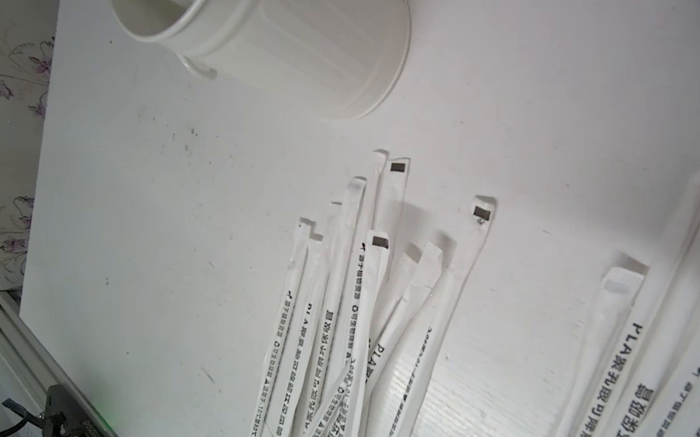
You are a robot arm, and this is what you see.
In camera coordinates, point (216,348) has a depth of 0.333 meters.
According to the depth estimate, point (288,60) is 0.190 meters from the camera.
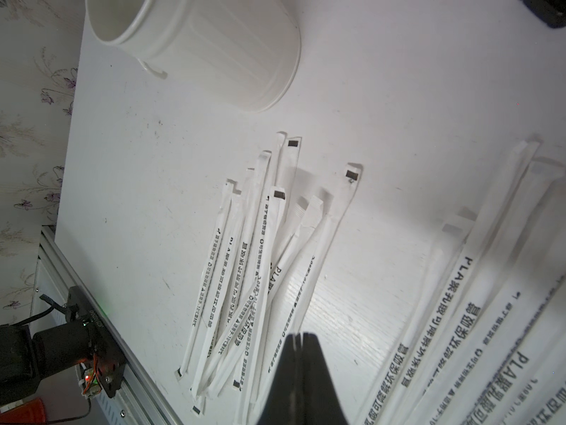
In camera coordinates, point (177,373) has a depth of 0.296 meters.
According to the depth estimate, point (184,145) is 0.291 meters from the camera.
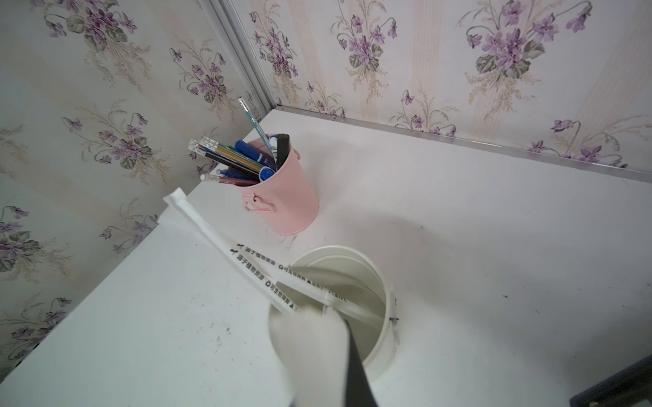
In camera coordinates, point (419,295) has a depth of 0.263 meters.
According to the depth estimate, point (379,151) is 0.412 meters from the camera.
